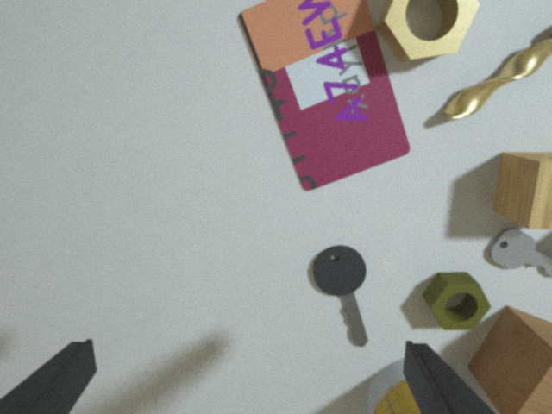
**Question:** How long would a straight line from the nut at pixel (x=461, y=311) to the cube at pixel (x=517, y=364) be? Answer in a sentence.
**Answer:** The nut at pixel (x=461, y=311) and the cube at pixel (x=517, y=364) are 0.032 m apart.

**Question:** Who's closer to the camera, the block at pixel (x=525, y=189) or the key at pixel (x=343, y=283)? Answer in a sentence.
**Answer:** Between the key at pixel (x=343, y=283) and the block at pixel (x=525, y=189), the nearer to the camera turns out to be the block.

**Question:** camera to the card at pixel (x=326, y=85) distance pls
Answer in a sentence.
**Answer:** The card at pixel (x=326, y=85) lies at roughly 0.180 m from the camera.

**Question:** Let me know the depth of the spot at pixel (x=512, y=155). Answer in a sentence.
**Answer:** The range from the camera to the spot at pixel (x=512, y=155) is 0.179 m.

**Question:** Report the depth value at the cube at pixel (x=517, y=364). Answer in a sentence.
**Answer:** The cube at pixel (x=517, y=364) is at a depth of 0.189 m.

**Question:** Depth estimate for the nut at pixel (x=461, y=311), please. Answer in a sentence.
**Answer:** The distance between the lens and the nut at pixel (x=461, y=311) is 0.204 m.

